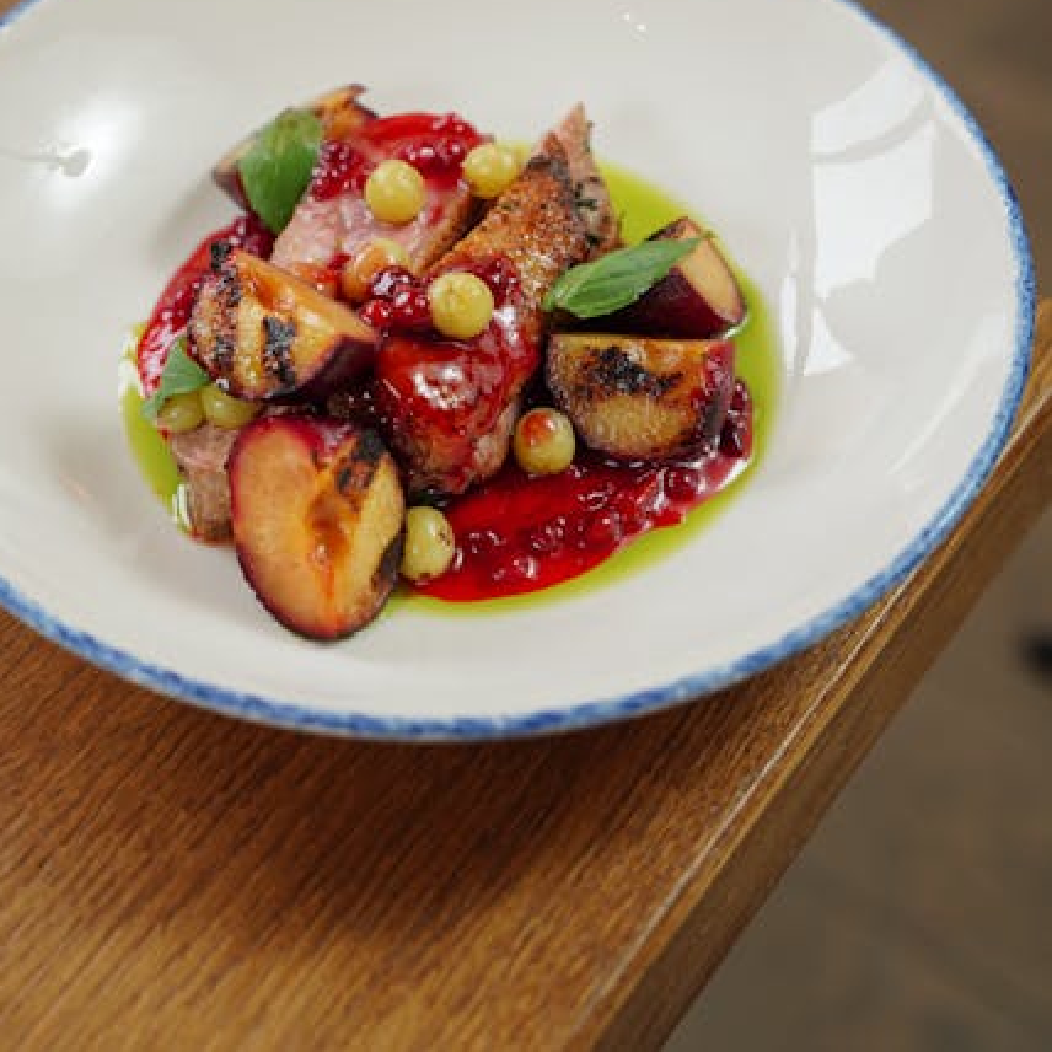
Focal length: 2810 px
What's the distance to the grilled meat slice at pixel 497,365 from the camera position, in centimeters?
Its depth is about 65 centimeters.
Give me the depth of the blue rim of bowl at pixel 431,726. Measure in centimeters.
Looks like 55 centimeters.
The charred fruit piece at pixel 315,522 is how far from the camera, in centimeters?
Roughly 61 centimeters from the viewpoint.
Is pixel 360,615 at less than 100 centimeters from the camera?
Yes.
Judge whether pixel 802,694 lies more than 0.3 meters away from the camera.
Yes.
